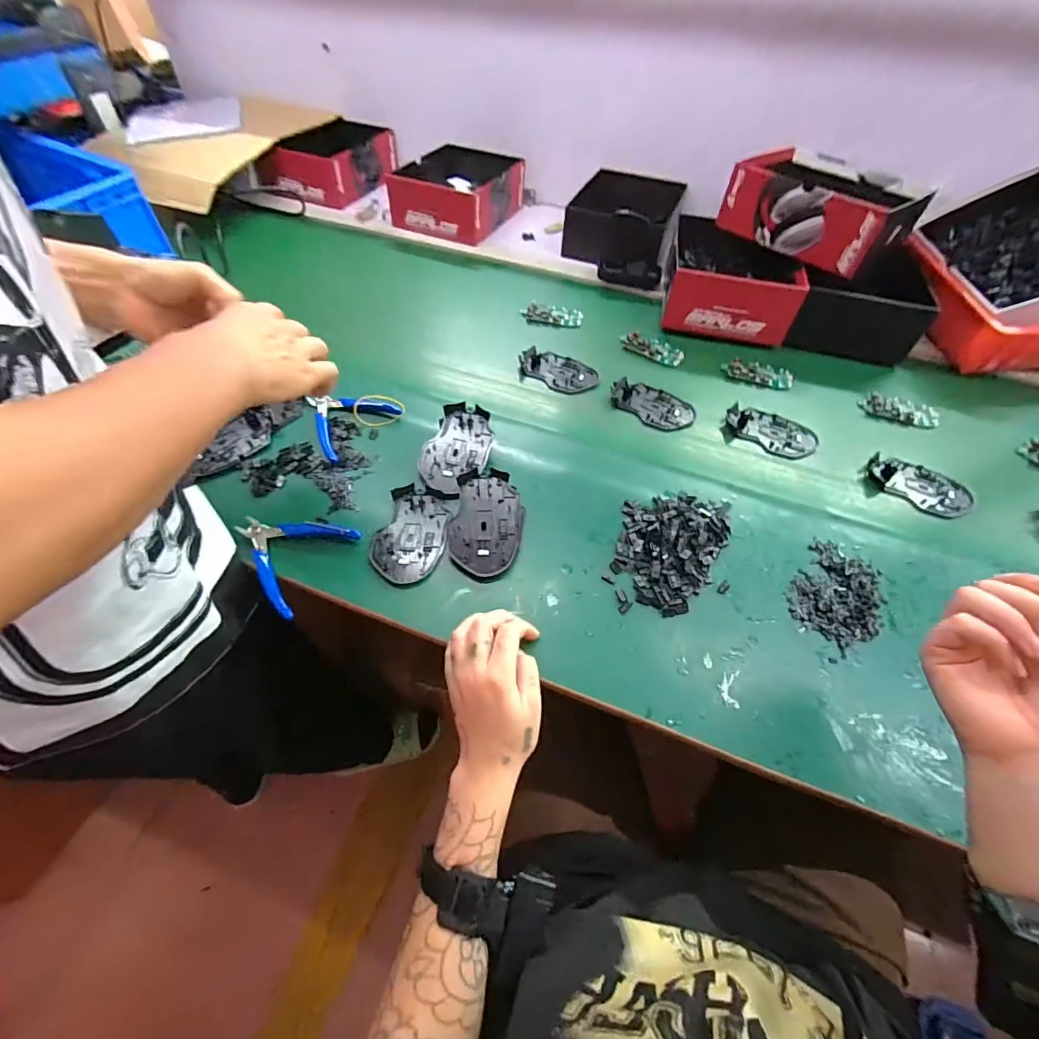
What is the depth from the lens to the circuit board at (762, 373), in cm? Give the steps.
Opposite edges: (722, 366), (793, 383)
Real size across the line of sight: about 10.8 cm
Size in pixels = sqrt((793 - 722)^2 + (383 - 366)^2) = 73 px
Focal length: about 480 px
Depth = focal length * real size / size in pixels = 480 * 10.8 / 73 = 71.0 cm
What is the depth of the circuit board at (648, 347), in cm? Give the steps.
Opposite edges: (621, 338), (683, 361)
Real size across the line of sight: about 10.2 cm
Size in pixels = sqrt((683 - 621)^2 + (361 - 338)^2) = 66 px
Depth = focal length * real size / size in pixels = 480 * 10.2 / 66 = 74.2 cm
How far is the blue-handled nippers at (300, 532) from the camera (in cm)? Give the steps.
Opposite edges: (239, 532), (360, 533)
Real size across the line of sight: about 12.5 cm
Size in pixels = sqrt((360 - 239)^2 + (533 - 532)^2) = 121 px
Depth = focal length * real size / size in pixels = 480 * 12.5 / 121 = 49.6 cm
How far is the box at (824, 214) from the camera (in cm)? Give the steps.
Opposite edges: (731, 171), (911, 232)
Real size across the line of sight: about 30.3 cm
Size in pixels = sqrt((911 - 731)^2 + (232 - 171)^2) = 190 px
Depth = focal length * real size / size in pixels = 480 * 30.3 / 190 = 76.5 cm
